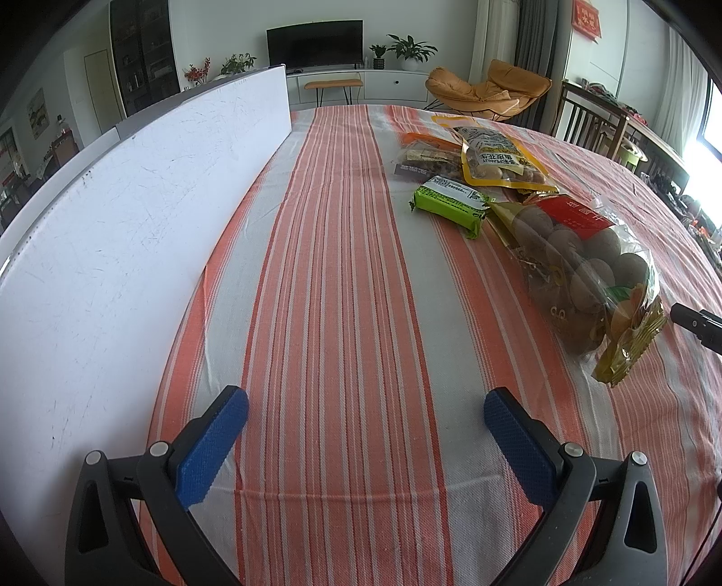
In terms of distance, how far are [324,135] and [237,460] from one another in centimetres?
33.2

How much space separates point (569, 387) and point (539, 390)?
2.1 cm

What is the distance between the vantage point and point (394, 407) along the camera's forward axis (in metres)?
0.109

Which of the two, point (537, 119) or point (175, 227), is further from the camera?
point (537, 119)

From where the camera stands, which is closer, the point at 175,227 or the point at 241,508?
the point at 241,508

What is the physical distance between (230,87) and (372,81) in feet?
7.759

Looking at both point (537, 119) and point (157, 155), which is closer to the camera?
point (157, 155)

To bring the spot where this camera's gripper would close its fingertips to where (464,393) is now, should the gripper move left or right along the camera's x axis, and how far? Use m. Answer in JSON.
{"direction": "right", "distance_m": 0.043}

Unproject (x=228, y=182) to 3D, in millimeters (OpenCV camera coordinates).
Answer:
(-101, -92, 172)

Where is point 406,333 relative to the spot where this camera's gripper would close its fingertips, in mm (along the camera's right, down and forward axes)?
(20, -22, 0)

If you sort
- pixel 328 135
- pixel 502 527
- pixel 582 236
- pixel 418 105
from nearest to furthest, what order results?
pixel 502 527 < pixel 582 236 < pixel 328 135 < pixel 418 105

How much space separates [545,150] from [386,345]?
421mm

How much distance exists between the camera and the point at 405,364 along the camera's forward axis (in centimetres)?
12.1

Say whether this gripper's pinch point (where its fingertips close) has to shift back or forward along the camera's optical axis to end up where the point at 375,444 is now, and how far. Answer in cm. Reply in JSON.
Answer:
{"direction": "back", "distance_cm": 3.1}

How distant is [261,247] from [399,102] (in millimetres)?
2467

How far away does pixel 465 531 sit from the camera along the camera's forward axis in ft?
0.251

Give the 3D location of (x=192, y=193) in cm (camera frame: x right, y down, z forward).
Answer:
(-10.0, -6.6, 12.8)

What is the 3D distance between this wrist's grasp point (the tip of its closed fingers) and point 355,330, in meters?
0.024

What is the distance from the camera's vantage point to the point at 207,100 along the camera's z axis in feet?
0.376

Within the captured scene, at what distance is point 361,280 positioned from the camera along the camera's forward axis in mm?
149

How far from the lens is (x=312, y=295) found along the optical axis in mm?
144

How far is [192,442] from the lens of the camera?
0.065 m

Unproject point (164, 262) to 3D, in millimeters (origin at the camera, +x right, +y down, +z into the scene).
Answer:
(-102, -23, 113)

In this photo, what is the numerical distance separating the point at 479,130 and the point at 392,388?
0.268 m

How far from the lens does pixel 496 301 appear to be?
14.2 centimetres

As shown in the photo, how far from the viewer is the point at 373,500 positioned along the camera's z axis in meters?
0.086

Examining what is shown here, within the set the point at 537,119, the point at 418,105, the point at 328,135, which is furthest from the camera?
the point at 418,105
